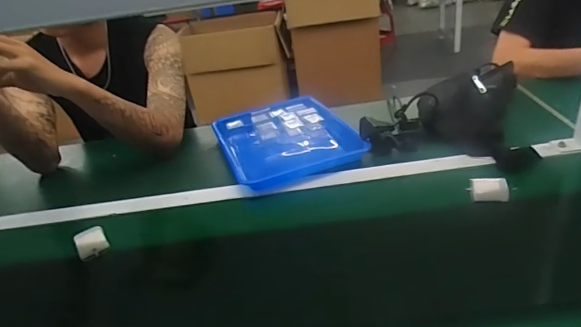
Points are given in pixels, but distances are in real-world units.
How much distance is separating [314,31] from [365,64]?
0.378 m

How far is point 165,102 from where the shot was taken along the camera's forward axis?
0.908 m

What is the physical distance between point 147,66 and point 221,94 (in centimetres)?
187.6

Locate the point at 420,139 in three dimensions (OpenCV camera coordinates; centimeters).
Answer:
(24.8, -4.6, 79.0)

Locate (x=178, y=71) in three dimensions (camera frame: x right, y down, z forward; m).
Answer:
(-0.246, -0.202, 0.950)

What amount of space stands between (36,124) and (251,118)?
442 millimetres

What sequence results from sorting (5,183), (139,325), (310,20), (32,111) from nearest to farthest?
(139,325) → (32,111) → (5,183) → (310,20)

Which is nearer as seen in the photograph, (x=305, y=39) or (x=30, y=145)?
(x=30, y=145)

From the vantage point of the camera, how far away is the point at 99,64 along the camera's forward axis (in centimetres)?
98.2

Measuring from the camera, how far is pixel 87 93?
0.705 meters

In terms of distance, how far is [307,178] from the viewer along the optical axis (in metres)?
0.761

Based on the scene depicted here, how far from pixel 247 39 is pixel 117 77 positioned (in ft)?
5.724

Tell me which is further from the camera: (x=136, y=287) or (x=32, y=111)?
(x=32, y=111)

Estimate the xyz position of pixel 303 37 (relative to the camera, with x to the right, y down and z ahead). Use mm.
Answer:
(83, -777, 2632)

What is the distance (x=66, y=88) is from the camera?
26.82 inches

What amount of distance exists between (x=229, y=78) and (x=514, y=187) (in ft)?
7.589

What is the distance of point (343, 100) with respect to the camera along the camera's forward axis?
2.785 metres

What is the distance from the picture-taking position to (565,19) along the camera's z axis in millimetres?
949

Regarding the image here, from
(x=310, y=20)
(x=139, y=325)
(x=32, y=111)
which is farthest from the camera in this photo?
(x=310, y=20)

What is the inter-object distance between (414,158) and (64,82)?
0.599 m

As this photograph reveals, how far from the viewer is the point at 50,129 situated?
0.937m

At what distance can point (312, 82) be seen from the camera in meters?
2.745

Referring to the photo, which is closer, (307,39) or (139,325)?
(139,325)
